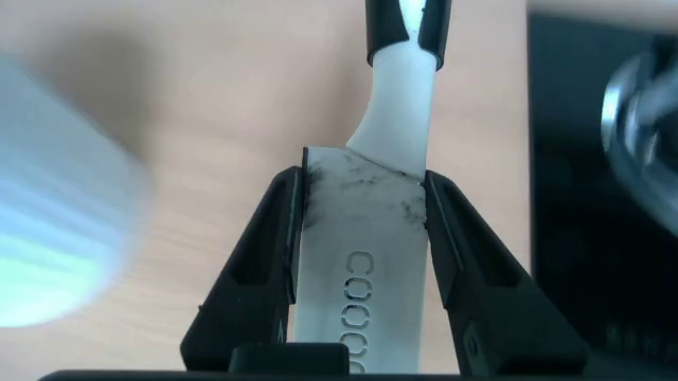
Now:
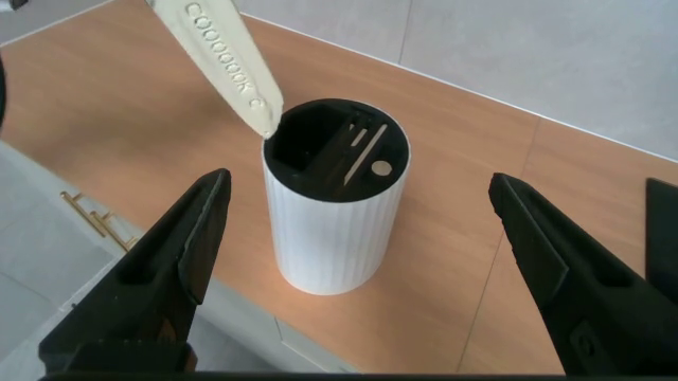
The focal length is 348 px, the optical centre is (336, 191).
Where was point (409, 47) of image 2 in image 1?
out of view
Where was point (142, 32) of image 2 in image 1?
out of view
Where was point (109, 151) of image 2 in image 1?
out of view
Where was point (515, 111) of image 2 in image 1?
out of view
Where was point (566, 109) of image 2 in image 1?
out of view
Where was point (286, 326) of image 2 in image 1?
out of view
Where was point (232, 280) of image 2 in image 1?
out of view
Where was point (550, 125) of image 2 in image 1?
out of view
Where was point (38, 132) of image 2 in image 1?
out of view
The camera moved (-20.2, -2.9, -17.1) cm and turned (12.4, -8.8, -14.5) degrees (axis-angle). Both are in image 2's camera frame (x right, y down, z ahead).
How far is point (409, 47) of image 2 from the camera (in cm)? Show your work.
Match in image 1: out of view, so can't triangulate
Estimated depth ≈ 73.3 cm
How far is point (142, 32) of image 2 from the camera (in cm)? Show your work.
Match in image 1: out of view, so can't triangulate
Estimated depth ≈ 91.7 cm
